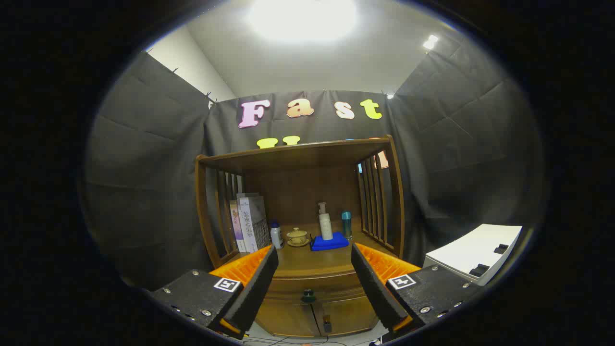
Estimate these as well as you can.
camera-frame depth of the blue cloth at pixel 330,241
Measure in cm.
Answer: 53.8 cm.
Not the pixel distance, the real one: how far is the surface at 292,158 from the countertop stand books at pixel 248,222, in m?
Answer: My estimate is 0.279 m.
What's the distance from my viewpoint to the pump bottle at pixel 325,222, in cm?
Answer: 59.7 cm, roughly.
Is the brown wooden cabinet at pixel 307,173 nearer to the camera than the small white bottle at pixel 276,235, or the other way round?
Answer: The small white bottle, it seems.
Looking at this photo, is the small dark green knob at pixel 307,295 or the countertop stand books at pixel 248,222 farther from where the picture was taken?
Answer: The countertop stand books.
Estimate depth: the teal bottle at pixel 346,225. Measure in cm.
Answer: I'd say 58.5 cm.
